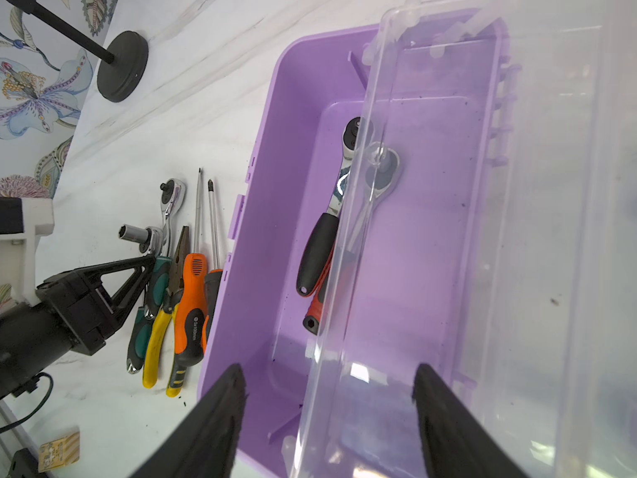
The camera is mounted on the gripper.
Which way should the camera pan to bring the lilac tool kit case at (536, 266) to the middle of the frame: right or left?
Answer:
Right.
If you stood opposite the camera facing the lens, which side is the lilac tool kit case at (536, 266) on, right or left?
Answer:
Left.
